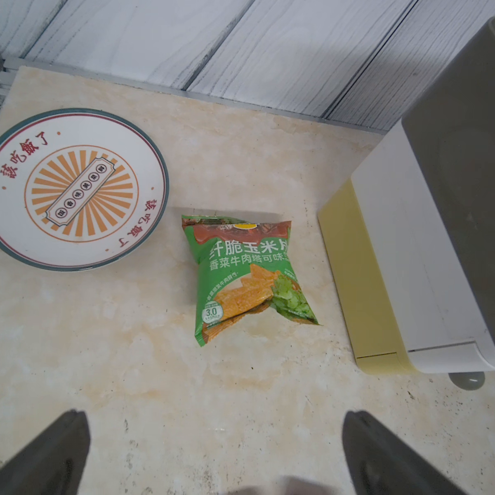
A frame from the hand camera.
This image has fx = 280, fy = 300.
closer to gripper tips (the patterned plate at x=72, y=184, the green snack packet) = The green snack packet
